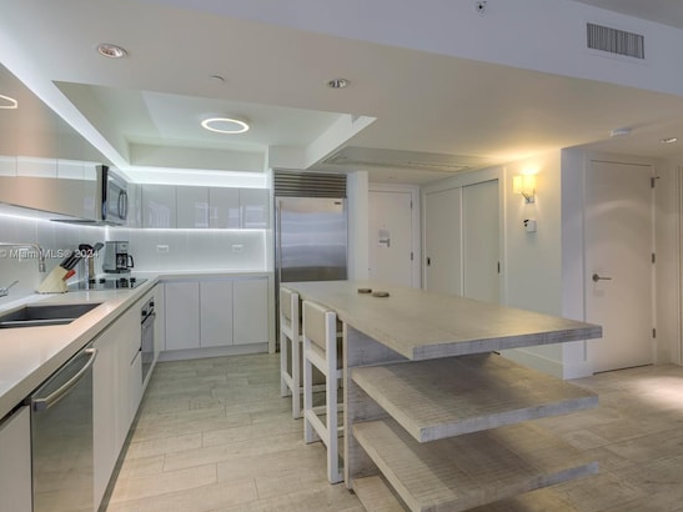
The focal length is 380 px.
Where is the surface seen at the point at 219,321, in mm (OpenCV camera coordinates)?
(-1424, 762, 4385)

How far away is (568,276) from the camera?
3.57 metres

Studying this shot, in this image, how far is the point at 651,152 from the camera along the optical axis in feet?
12.6

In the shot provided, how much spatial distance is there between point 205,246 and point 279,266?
112cm

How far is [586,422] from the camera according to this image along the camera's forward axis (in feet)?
9.02

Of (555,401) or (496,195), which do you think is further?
(496,195)

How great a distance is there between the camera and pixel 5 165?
5.31 ft

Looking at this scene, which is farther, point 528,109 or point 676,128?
point 676,128

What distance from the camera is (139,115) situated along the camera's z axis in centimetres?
342

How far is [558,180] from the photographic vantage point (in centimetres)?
355

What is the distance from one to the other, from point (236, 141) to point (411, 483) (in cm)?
394

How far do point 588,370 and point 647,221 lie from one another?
68.1 inches

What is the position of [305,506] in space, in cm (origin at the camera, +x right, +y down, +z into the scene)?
(-18, 125, 189)

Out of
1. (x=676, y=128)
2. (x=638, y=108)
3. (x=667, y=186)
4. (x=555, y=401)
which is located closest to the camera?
(x=555, y=401)

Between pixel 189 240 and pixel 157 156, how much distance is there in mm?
1086

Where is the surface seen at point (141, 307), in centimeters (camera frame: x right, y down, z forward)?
(-158, 41, 298)

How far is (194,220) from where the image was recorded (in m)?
4.61

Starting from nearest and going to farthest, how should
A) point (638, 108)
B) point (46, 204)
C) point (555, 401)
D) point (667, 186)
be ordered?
1. point (555, 401)
2. point (46, 204)
3. point (638, 108)
4. point (667, 186)

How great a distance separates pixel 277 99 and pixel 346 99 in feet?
1.36

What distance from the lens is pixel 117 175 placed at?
11.1ft

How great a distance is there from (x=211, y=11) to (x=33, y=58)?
1.07 m

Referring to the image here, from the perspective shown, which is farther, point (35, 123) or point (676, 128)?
point (676, 128)

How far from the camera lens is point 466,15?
1769mm
